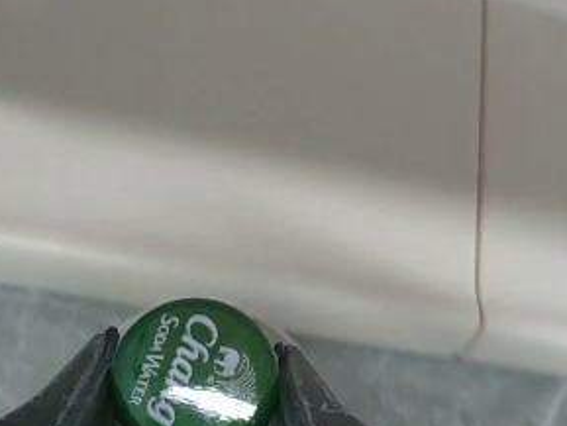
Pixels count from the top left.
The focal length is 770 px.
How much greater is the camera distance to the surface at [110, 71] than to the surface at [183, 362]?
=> roughly 17.4 centimeters
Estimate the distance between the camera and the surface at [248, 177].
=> roughly 29.5 centimeters
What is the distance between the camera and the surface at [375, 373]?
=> roughly 30.8 centimeters
